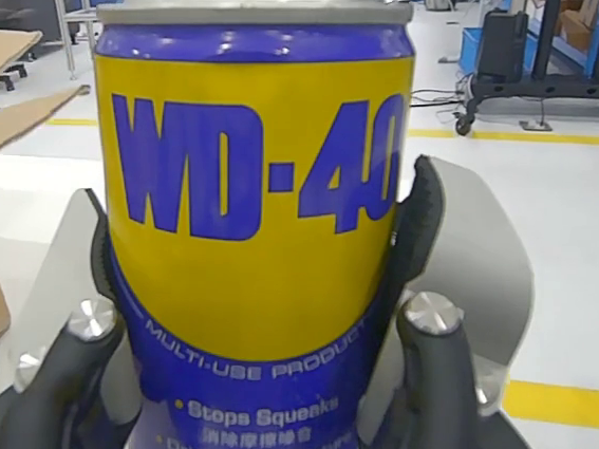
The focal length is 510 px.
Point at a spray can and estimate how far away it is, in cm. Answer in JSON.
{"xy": [254, 68], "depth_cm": 7.6}
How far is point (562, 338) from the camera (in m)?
1.138
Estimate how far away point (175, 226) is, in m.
0.087
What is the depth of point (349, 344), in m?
0.098
